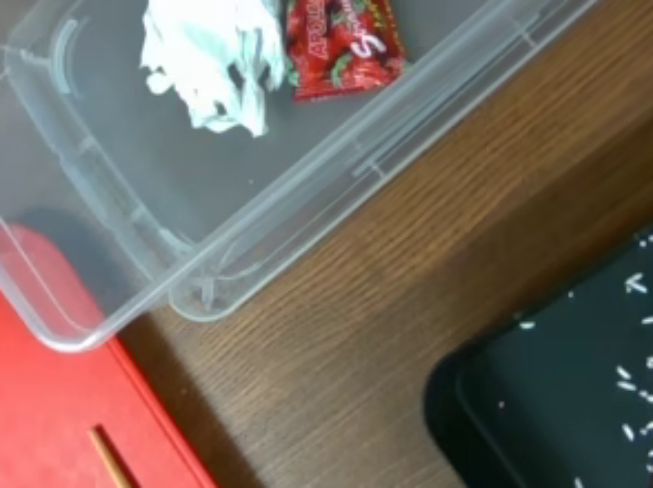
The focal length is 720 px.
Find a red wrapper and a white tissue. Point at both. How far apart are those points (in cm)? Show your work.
Red wrapper: at (345, 43), depth ≈ 31.1 cm
White tissue: at (212, 5), depth ≈ 31.9 cm
Offset in the image plane ≈ 6.1 cm
Depth offset = 31.9 - 31.1 = 0.8 cm
Total distance = √(offset in the image plane² + depth offset²) = √(6.1² + 0.8²) = 6.2 cm
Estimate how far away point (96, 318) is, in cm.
26.4
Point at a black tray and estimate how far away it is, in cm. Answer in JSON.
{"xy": [527, 407], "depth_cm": 30.5}
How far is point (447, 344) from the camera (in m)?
0.318
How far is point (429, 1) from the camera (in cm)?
31.9
